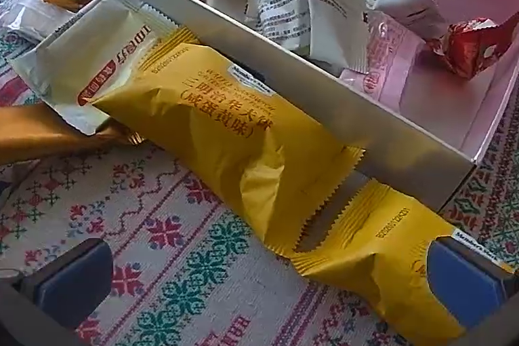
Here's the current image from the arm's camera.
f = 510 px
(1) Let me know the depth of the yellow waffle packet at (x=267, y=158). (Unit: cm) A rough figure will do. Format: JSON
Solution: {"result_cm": 21}
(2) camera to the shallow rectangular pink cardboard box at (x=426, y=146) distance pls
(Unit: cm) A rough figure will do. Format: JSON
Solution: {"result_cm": 22}
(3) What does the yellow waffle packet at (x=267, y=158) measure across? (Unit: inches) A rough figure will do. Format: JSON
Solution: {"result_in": 2}
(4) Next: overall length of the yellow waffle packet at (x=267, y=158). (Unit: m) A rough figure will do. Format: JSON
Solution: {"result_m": 0.10}
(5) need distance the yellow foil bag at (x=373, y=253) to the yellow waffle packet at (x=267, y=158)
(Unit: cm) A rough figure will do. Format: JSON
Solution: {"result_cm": 6}
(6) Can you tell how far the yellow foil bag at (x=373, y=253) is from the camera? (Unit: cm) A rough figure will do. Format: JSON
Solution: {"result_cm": 18}
